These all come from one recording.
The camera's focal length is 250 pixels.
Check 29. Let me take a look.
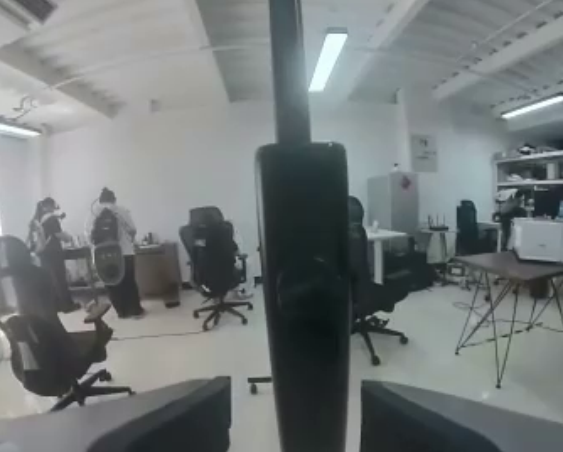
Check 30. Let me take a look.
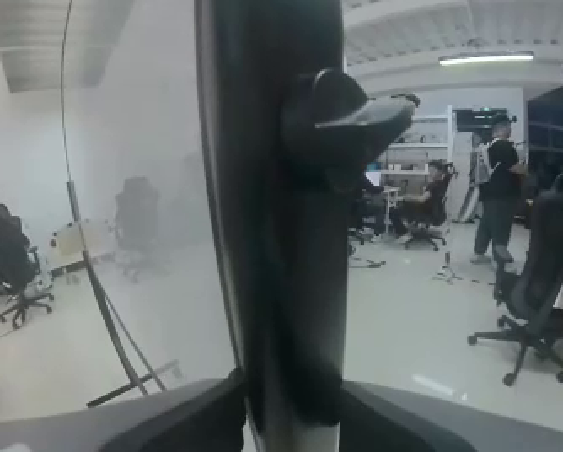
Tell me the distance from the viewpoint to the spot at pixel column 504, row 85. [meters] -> 2.75
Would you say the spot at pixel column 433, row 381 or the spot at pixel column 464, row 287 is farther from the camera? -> spot at pixel column 464, row 287
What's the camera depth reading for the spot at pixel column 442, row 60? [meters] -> 2.59
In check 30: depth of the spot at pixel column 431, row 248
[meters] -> 3.06
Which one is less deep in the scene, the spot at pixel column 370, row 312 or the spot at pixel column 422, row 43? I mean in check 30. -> spot at pixel column 370, row 312
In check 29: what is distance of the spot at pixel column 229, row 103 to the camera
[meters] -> 3.52
